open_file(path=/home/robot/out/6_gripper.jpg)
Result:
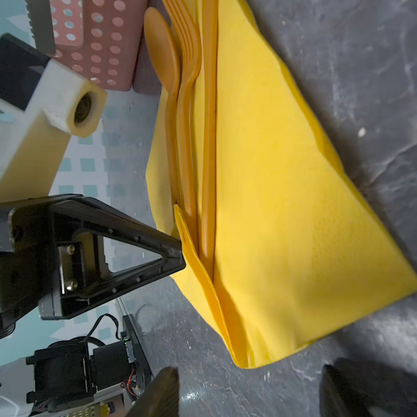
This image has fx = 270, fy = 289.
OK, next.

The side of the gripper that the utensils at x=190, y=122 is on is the left.
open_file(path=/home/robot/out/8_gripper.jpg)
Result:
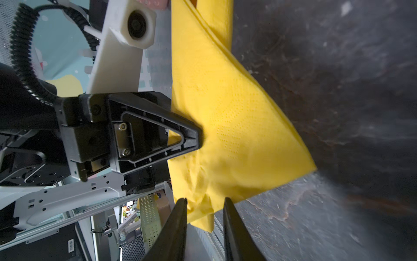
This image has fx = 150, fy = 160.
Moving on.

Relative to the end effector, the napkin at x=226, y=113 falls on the right.
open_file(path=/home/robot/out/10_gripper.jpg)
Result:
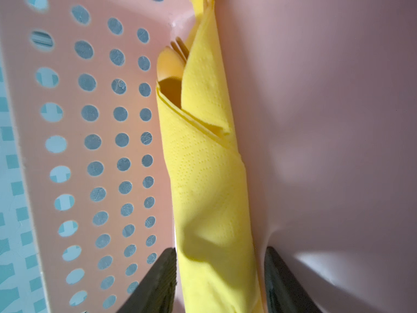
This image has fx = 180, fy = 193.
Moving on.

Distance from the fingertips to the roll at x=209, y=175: 4.3 centimetres.
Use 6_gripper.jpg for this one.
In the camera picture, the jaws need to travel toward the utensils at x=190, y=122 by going up.
